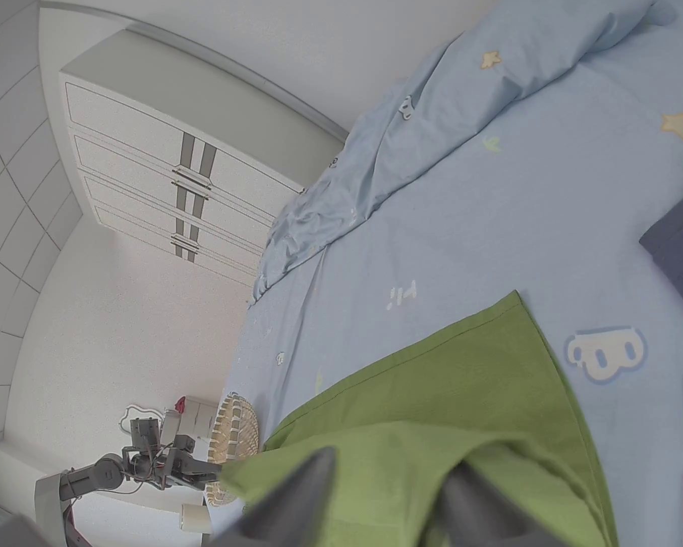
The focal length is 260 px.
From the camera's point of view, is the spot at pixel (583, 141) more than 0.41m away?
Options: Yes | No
No
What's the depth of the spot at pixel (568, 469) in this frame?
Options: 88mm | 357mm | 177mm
88mm
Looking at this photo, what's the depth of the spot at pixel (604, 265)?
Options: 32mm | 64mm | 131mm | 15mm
131mm
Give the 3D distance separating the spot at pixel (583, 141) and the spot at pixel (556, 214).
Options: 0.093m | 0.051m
0.093m
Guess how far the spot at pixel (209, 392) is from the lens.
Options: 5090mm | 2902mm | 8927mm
2902mm
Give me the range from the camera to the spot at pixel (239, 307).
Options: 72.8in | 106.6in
106.6in
